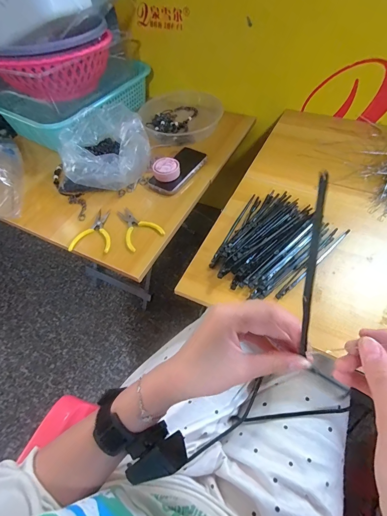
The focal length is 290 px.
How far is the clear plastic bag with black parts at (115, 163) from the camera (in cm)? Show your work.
Edge pixels: (58, 147), (150, 147)
True span across the view: about 21.6 cm
Apparent span = 150 - 58 = 92 px
Depth = focal length * true span / apparent span = 290 * 21.6 / 92 = 68.1 cm
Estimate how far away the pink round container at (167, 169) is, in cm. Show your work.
Edge pixels: (152, 169), (180, 169)
True span across the view: about 6.3 cm
Apparent span = 180 - 152 = 28 px
Depth = focal length * true span / apparent span = 290 * 6.3 / 28 = 65.2 cm
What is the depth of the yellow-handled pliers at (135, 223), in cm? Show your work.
Edge pixels: (117, 212), (164, 234)
True span across the view: about 10.6 cm
Apparent span = sqrt((164 - 117)^2 + (234 - 212)^2) = 52 px
Depth = focal length * true span / apparent span = 290 * 10.6 / 52 = 59.1 cm
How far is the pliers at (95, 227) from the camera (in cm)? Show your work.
Edge pixels: (106, 212), (106, 253)
True span across the view: about 8.4 cm
Apparent span = 253 - 212 = 41 px
Depth = focal length * true span / apparent span = 290 * 8.4 / 41 = 59.4 cm
